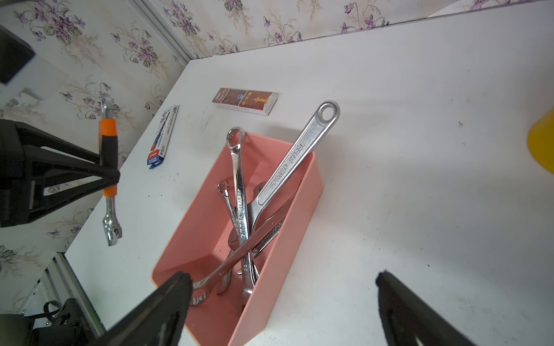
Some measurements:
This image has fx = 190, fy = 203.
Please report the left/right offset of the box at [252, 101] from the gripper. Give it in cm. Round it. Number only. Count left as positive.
6
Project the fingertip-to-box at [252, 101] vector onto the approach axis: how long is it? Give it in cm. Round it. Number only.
41
